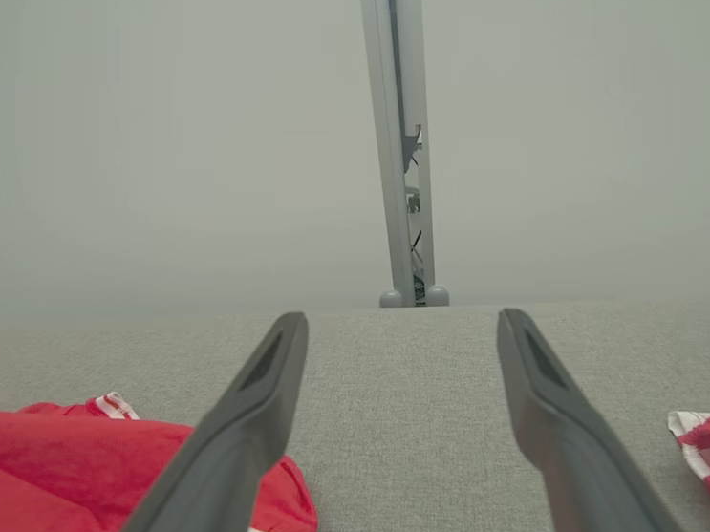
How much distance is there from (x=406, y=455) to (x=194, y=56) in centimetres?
61.3

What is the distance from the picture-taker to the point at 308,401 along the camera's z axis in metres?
0.352

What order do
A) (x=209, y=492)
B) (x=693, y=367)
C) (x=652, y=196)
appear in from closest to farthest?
(x=209, y=492), (x=693, y=367), (x=652, y=196)

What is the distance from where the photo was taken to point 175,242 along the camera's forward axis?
80.3 cm

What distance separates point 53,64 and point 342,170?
0.431 metres

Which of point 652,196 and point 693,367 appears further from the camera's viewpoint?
point 652,196

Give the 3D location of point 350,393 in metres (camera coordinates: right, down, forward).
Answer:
(-0.004, 0.096, 0.355)

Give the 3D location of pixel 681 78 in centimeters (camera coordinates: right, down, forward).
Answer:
(43.0, -24.9, 58.9)

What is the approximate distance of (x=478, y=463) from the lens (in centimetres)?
27.8

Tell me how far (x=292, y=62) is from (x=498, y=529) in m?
0.616

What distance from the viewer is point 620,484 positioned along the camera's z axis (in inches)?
2.40

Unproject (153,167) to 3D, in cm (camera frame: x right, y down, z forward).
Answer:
(-30.6, -14.9, 75.2)

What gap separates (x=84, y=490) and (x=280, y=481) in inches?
4.43

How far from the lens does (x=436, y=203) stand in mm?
726

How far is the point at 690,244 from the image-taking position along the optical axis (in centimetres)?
67.6

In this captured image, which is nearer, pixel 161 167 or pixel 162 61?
pixel 162 61

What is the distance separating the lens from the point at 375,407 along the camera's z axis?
33.7cm

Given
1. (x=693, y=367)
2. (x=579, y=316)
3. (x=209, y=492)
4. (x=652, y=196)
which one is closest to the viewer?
(x=209, y=492)

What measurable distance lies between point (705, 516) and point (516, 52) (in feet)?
1.870

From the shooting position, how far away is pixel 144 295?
2.805ft

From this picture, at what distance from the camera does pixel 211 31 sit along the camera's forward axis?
659 millimetres

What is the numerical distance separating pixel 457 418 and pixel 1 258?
0.880 meters

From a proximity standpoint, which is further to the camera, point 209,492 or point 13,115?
point 13,115
